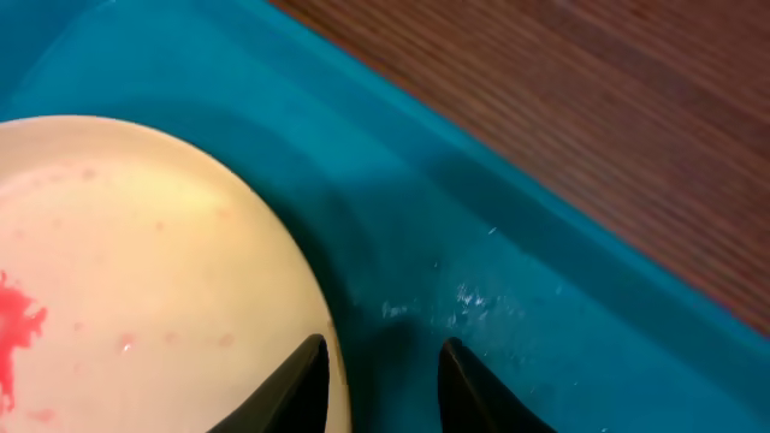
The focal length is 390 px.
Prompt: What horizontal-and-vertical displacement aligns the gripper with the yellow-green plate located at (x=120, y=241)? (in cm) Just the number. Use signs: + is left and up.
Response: 9.3, 0.5

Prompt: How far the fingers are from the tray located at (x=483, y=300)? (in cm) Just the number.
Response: 4.8

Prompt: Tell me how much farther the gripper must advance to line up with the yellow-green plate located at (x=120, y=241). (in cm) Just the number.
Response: 4.9

